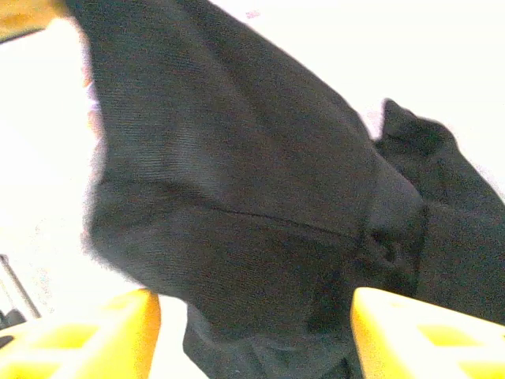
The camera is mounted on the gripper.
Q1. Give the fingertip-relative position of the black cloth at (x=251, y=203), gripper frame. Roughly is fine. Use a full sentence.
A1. Relative to the gripper's fingertips, the black cloth is positioned 0 in to the left, 1 in up and 1 in forward.

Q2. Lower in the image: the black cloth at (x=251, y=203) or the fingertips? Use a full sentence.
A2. In the image, the fingertips appear lower than the black cloth at (x=251, y=203).

